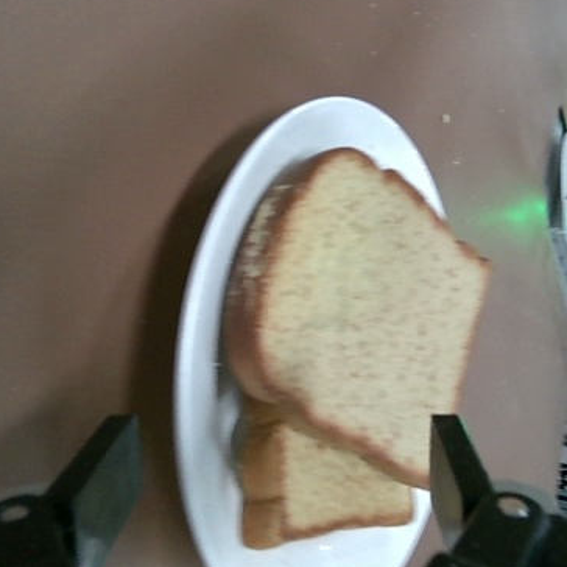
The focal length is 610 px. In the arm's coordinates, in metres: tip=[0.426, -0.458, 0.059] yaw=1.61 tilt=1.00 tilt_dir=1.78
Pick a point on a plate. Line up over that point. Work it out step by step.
Plate: at (198, 365)
Spot straight below the gripper: (116, 401)
Error right in the picture: about 0.015 m
Error up in the picture: about 0.011 m
Picture right, in the arm's axes = (cos(yaw), sin(yaw)) = (cos(1.61), sin(1.61)) = (-0.039, 0.999)
Picture up, in the arm's axes = (-sin(yaw), cos(yaw)) = (-0.999, -0.039)
Move = error right * picture right + error up * picture up = 0.015 * (-0.039, 0.999) + 0.011 * (-0.999, -0.039) = (-0.012, 0.015) m
Target = tip + move = (0.426, -0.458) + (-0.012, 0.015) = (0.414, -0.443) m
Distance to move = sqrt((-0.012)^2 + 0.015^2) = 0.019 m
Lined up to begin with (within 0.02 m)? 0.019 < 0.02, so yes
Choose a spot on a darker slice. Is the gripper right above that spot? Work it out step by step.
Darker slice: at (321, 496)
Spot straight below the gripper: (116, 401)
Error right in the picture: about 0.071 m
Error up in the picture: about -0.050 m
Picture right, in the arm's axes = (cos(yaw), sin(yaw)) = (cos(1.61), sin(1.61)) = (-0.039, 0.999)
Picture up, in the arm's axes = (-sin(yaw), cos(yaw)) = (-0.999, -0.039)
Move = error right * picture right + error up * picture up = 0.071 * (-0.039, 0.999) + (-0.050) * (-0.999, -0.039) = (0.047, 0.073) m
Target = tip + move = (0.426, -0.458) + (0.047, 0.073) = (0.473, -0.385) m
Distance to move = sqrt(0.047^2 + 0.073^2) = 0.087 m
Lined up (within 0.02 m)? 0.087 >= 0.02, so no
